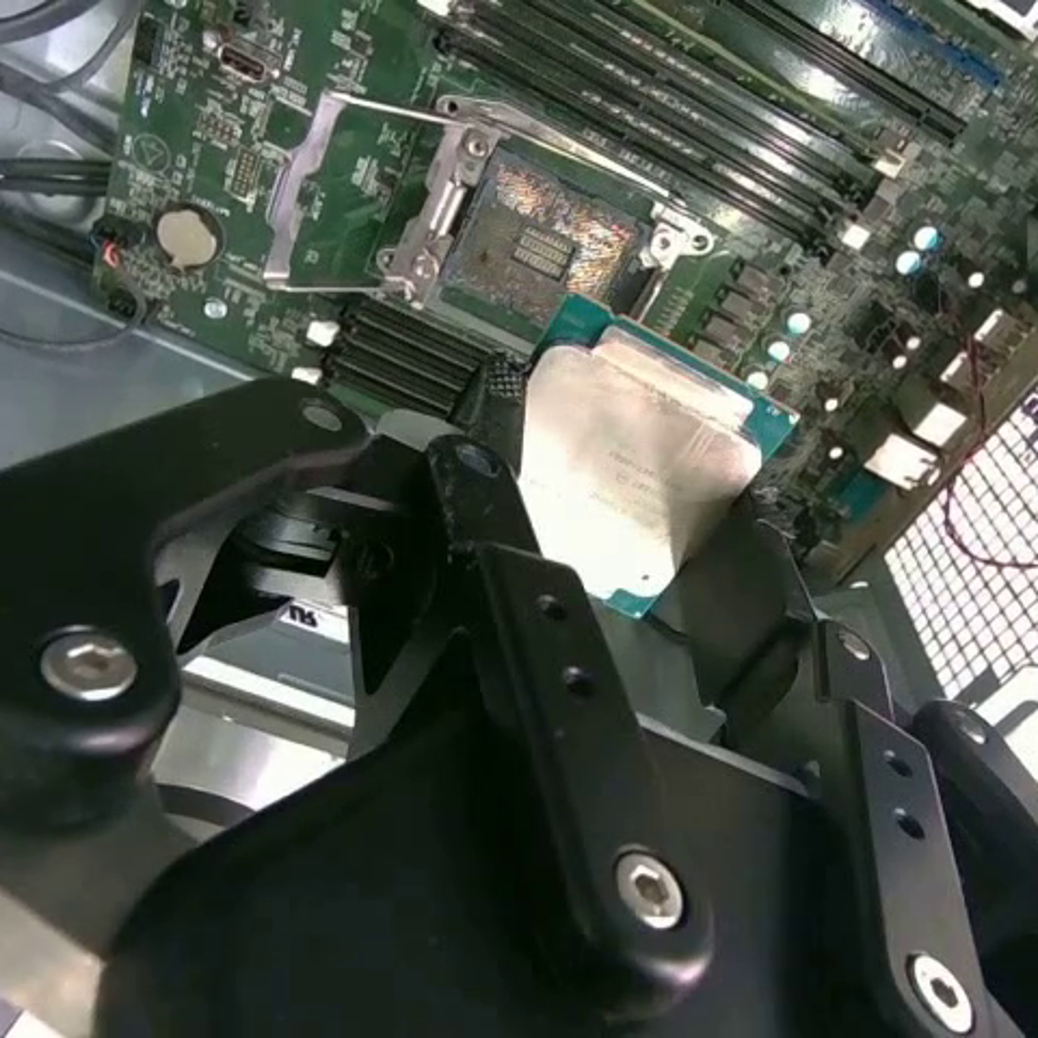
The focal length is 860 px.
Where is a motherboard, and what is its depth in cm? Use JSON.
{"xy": [366, 193], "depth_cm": 29.1}
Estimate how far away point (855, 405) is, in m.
0.332
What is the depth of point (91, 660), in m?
0.062
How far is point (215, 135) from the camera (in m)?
0.281
